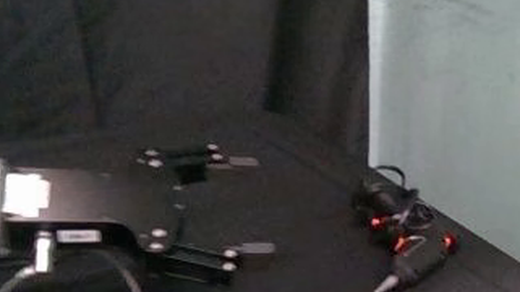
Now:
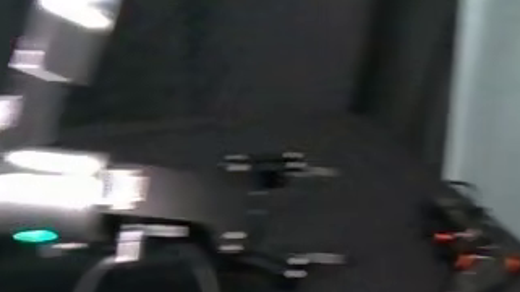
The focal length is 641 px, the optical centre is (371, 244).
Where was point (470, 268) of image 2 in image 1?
[407, 250]
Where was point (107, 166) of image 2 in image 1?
[9, 171]
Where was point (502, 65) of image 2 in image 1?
[414, 54]
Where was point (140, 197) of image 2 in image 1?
[48, 201]
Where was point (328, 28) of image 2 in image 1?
[234, 26]
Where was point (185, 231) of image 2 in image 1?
[103, 234]
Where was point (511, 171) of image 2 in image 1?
[432, 158]
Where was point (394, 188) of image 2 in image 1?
[320, 180]
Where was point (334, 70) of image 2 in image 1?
[245, 69]
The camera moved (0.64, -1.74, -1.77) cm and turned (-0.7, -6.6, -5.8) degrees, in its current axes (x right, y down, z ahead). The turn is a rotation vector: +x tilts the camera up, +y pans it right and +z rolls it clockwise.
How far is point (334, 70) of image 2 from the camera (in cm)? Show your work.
Same point in image 1: (245, 69)
Lens distortion: small
With the camera's turn undone = (245, 69) rotated by (0.7, 6.6, 5.8) degrees = (338, 55)
Parallax in y = 55 - 70 = -15 px
Pixels from centre = 55 - 244 = -189 px
Depth = (focal length * move down - pixels from centre * move ahead) / parallax = (641 * (-1.74) - (-189) * (-1.77)) / (-15) = (-1115.34 - 334.53) / (-15) = -1449.87 / (-15) = 96.7 cm
